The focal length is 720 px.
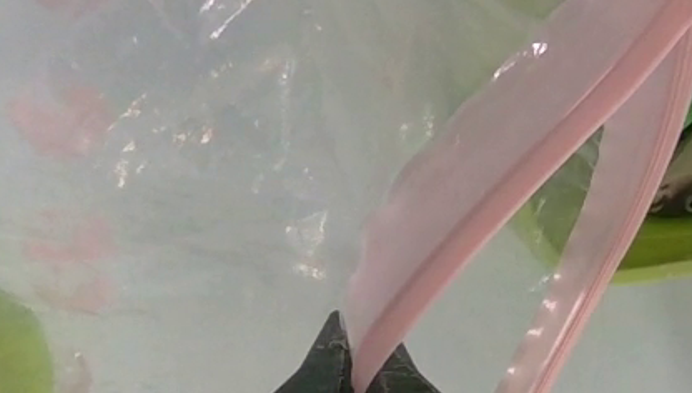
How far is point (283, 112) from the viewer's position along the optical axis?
14.33 inches

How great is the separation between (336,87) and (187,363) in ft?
0.520

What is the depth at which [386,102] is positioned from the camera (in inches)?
14.47

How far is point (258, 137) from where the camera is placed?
36.1cm

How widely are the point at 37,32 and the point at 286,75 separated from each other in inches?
4.51

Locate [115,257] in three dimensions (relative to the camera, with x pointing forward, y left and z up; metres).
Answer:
(0.341, 0.109, -0.029)

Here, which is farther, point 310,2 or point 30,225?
point 310,2

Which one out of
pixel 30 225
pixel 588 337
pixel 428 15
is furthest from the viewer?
pixel 588 337

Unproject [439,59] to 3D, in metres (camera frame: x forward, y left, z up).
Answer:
(0.363, -0.048, 0.069)

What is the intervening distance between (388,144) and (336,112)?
31 millimetres

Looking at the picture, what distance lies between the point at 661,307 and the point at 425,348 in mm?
182

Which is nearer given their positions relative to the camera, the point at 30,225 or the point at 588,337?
the point at 30,225

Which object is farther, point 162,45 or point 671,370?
point 671,370

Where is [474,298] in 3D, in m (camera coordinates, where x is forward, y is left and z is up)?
(0.427, -0.078, -0.062)

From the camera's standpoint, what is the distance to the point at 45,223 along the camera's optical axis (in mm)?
327

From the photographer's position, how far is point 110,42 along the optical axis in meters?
0.335

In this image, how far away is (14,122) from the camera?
32.1 centimetres

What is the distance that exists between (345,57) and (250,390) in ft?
0.584

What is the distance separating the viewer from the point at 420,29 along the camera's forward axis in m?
0.363

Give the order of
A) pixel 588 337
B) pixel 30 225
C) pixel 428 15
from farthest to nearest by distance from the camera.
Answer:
pixel 588 337 → pixel 428 15 → pixel 30 225

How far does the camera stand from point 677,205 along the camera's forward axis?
0.430 m

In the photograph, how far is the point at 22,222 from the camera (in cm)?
32.3

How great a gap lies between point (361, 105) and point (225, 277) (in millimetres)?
111
